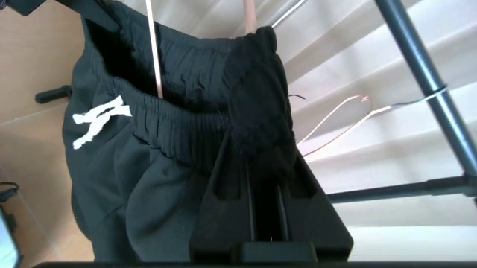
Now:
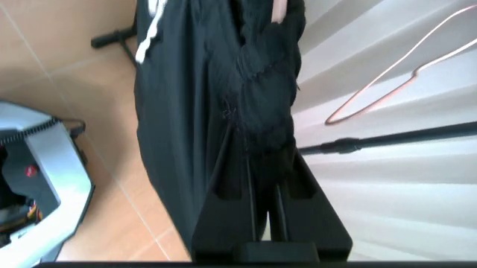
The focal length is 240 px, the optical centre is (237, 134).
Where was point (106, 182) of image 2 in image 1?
[38, 248]
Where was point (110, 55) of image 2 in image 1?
[57, 109]
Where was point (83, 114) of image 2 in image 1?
[17, 173]
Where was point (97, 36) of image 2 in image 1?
[42, 92]
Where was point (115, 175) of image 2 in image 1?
[51, 238]
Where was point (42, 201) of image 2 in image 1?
out of view
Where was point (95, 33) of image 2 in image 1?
[40, 89]
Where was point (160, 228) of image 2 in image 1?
out of view
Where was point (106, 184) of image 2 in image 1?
[38, 252]
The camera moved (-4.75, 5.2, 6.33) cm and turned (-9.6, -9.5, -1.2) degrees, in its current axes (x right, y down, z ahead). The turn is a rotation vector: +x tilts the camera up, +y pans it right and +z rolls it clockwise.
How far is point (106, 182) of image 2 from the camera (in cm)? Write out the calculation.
Same point in image 1: (38, 248)
Lens distortion: too large to triangulate
Depth by eye ≈ 101.4 cm
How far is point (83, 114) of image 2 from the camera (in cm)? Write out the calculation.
Same point in image 1: (17, 173)
Lens distortion: too large to triangulate
Depth by eye ≈ 94.9 cm
